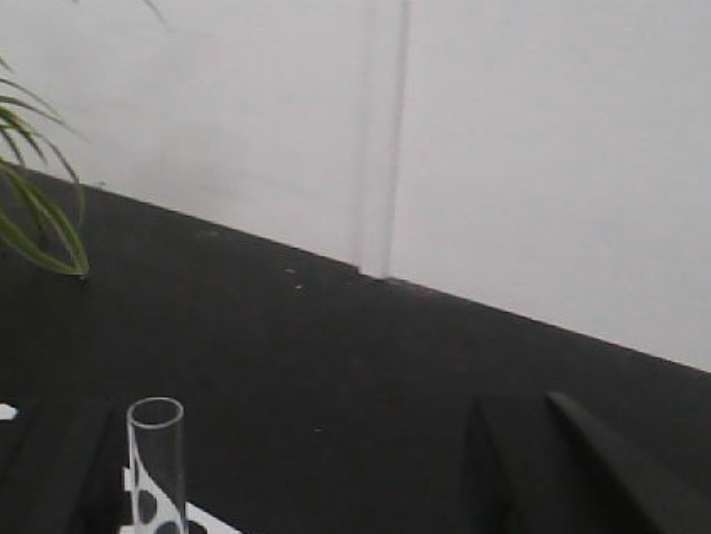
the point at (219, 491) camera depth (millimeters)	512
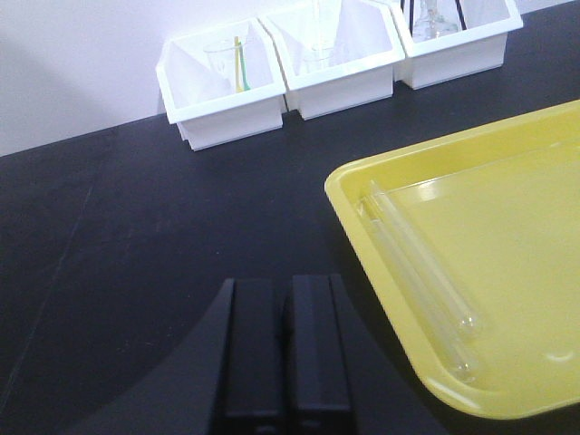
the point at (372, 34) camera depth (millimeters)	632
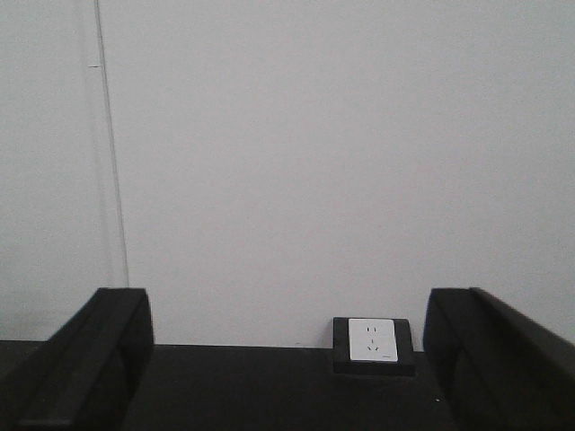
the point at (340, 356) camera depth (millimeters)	824
